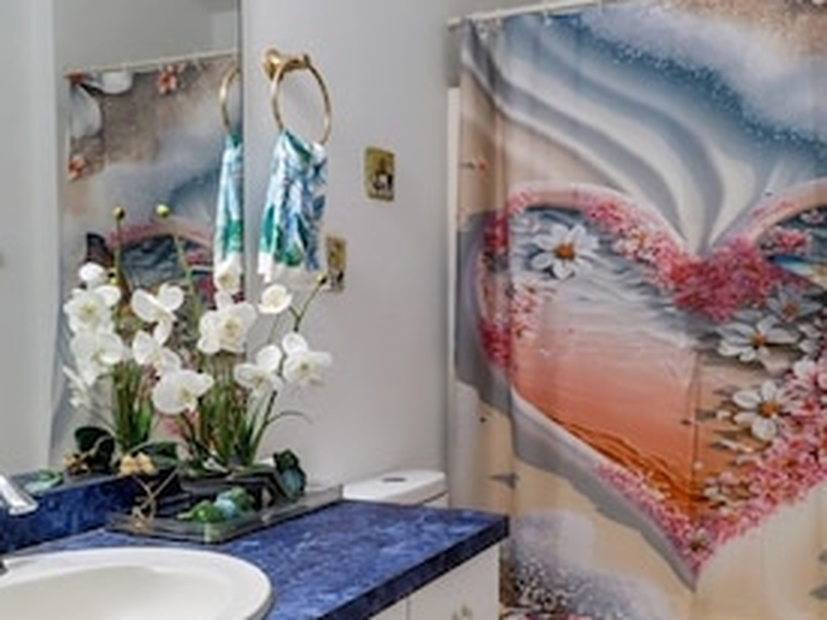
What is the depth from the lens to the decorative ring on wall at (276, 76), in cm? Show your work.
Edge pixels: (300, 52), (321, 143)
Actual span parallel to the image plane ≈ 18.6 cm
Span in pixels = √((321 - 300)² + (143 - 52)²) = 93 px
Focal length ≈ 850 px
Depth = focal length × actual span / span in pixels = 850 × 18.6 / 93 = 170.0 cm
